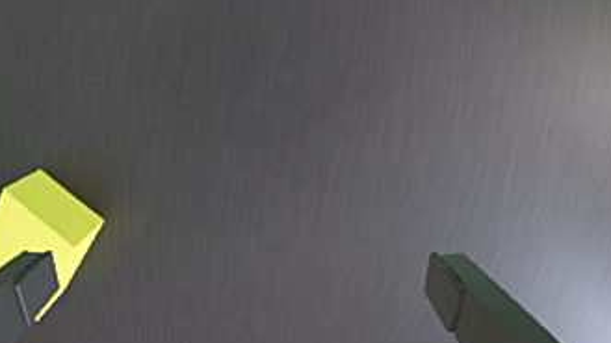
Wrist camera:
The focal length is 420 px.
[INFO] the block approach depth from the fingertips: 37 mm.
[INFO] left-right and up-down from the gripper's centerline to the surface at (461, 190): 85 mm right, then 1 mm up.
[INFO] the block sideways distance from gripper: 77 mm left.
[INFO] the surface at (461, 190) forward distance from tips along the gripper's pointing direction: 61 mm.
